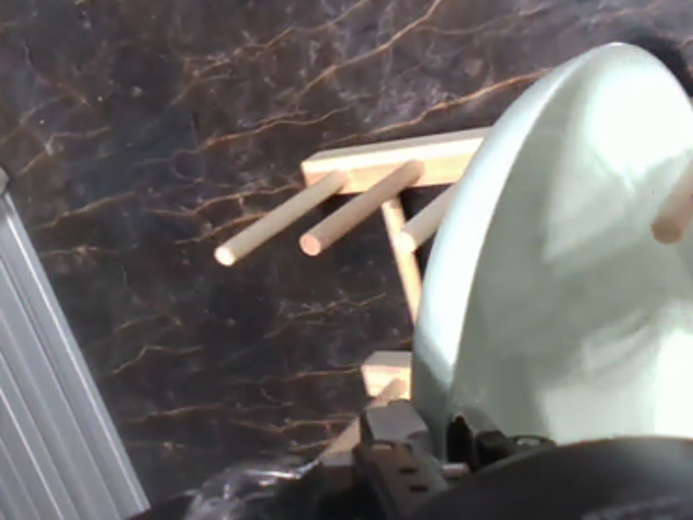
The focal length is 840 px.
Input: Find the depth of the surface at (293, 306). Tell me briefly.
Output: Somewhere near 47.9 cm.
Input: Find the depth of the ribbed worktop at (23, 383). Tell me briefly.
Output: Somewhere near 61.3 cm.
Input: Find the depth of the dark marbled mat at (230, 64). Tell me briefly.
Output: Somewhere near 43.3 cm.
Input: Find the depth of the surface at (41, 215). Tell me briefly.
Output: Somewhere near 53.4 cm.
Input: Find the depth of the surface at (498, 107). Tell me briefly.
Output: Somewhere near 38.7 cm.
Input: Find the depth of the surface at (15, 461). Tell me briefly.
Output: Somewhere near 65.8 cm.
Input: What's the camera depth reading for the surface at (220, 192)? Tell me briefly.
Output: Close to 46.8 cm.
